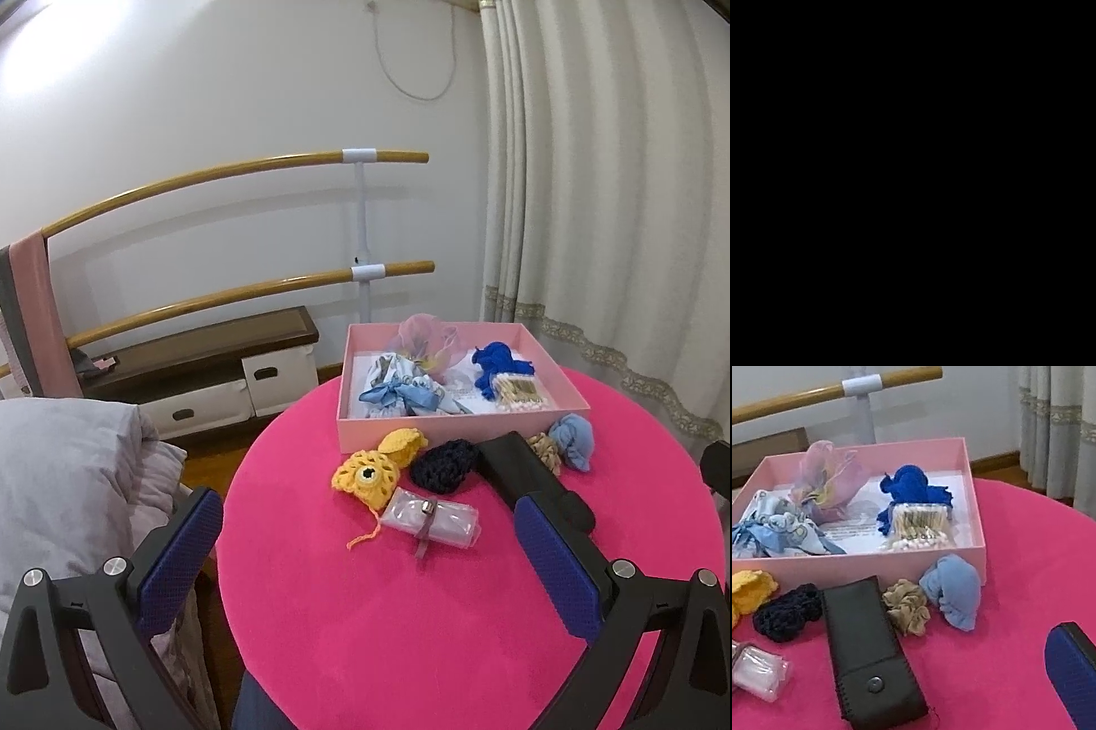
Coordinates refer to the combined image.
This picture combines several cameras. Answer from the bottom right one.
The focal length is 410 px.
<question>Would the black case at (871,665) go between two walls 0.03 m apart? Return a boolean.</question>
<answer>false</answer>
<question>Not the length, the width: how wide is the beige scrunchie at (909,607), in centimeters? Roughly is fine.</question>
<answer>~3 cm</answer>
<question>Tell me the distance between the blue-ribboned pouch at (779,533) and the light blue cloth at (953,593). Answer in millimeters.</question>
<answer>~176 mm</answer>
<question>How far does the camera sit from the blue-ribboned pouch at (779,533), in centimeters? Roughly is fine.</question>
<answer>~39 cm</answer>
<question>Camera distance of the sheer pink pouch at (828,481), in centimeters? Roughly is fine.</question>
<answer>~50 cm</answer>
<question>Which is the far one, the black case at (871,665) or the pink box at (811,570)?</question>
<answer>the pink box</answer>
